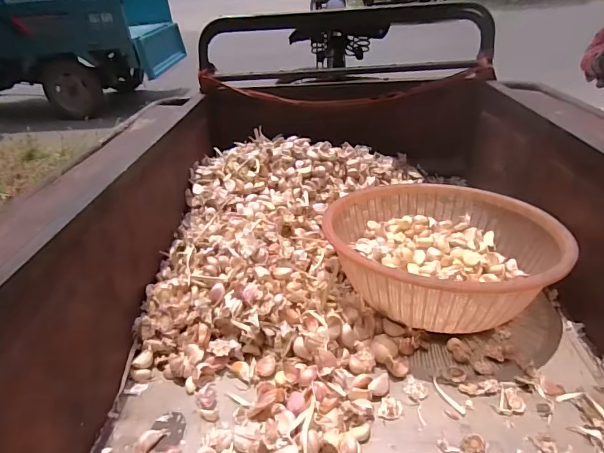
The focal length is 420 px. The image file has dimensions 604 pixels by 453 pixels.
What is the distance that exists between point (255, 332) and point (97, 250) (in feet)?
0.739

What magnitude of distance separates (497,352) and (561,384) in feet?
0.255

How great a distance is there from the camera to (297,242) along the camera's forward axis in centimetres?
76.0

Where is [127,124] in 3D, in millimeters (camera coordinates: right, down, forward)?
(-327, -191, 783)

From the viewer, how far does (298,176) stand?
87.6 cm

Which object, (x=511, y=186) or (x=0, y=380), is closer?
(x=0, y=380)

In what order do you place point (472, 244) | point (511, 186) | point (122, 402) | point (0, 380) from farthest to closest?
point (511, 186)
point (472, 244)
point (122, 402)
point (0, 380)

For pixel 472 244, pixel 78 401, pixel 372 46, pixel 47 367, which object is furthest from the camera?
pixel 372 46

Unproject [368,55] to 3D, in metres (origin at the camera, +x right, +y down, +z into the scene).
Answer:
(0.167, -0.429, 1.060)

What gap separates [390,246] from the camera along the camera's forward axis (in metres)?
0.706

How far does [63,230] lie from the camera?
16.64 inches

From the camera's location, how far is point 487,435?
0.469 m

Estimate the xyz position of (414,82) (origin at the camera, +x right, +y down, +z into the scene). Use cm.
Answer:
(25.7, -32.7, 96.1)

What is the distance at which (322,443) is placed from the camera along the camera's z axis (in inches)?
17.35

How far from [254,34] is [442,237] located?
652 millimetres

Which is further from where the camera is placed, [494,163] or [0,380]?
[494,163]

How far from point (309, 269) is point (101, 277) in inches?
13.38

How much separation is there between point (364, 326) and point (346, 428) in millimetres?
163

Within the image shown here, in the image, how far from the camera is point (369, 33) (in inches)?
40.78

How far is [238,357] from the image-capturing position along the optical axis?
0.573 metres

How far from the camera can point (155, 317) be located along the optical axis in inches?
22.94

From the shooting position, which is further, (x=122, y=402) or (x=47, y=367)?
(x=122, y=402)

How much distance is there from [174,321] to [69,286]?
18.5 cm
